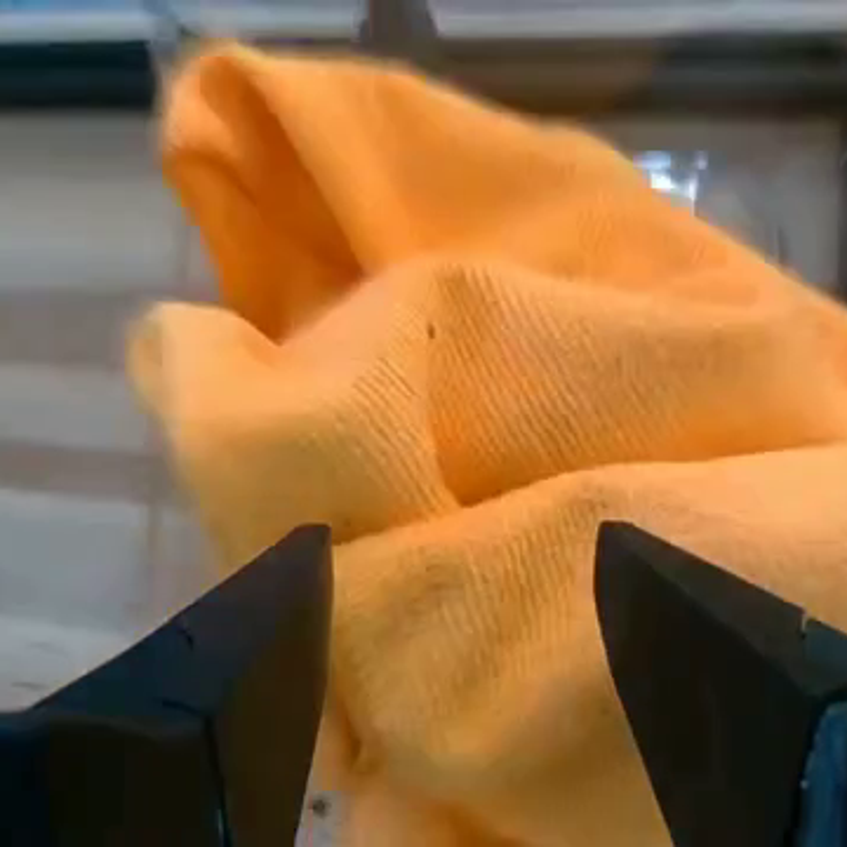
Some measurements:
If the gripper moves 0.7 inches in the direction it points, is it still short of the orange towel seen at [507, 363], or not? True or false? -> True
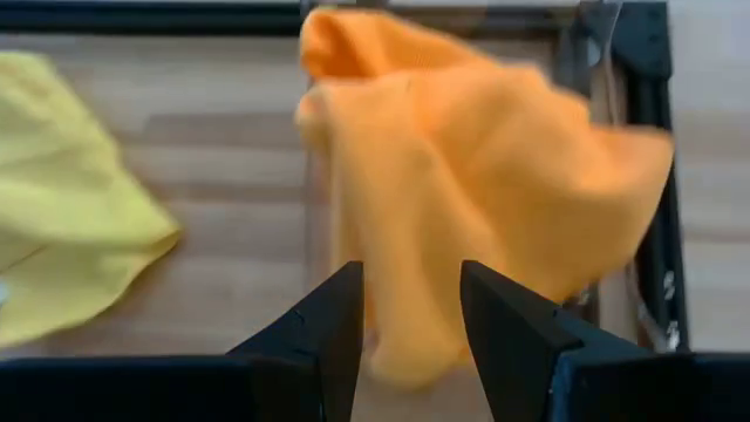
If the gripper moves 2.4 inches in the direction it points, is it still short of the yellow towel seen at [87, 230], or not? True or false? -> True
